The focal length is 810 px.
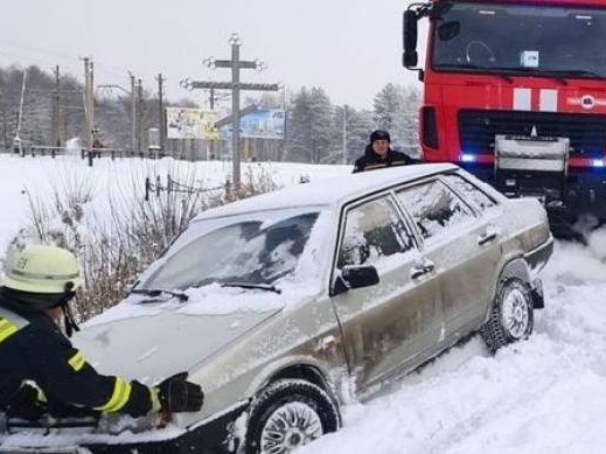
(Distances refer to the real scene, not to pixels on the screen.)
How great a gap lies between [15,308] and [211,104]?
64.6 meters

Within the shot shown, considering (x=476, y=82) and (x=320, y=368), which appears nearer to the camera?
(x=320, y=368)

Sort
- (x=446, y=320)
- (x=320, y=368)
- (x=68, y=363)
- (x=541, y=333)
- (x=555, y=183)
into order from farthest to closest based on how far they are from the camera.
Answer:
(x=555, y=183)
(x=541, y=333)
(x=446, y=320)
(x=320, y=368)
(x=68, y=363)

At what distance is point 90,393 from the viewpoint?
355 cm

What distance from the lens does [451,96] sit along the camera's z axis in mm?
9507

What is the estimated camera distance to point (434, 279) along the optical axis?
5.45 metres

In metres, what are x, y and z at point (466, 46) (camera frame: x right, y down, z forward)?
(1.91, -2.12, 9.51)

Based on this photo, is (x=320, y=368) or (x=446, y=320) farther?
(x=446, y=320)

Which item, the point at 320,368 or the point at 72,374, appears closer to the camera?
the point at 72,374

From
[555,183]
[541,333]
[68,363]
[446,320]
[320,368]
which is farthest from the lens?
[555,183]

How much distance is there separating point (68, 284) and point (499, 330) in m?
3.48

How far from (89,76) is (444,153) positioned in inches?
2190

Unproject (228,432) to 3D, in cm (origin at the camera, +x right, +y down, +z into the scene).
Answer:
(-36, 99, 391)

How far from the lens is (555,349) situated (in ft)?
19.4

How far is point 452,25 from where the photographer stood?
9.58m

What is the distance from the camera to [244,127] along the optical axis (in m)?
52.8

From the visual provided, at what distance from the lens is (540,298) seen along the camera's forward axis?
21.8 feet

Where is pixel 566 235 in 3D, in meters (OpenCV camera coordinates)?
(3.17, 0.10, 9.77)

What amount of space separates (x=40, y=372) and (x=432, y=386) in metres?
2.56

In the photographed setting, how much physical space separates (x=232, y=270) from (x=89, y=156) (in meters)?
43.5

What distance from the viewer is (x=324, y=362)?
14.8 feet

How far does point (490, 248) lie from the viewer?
20.2 feet

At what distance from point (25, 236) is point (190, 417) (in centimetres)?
1243
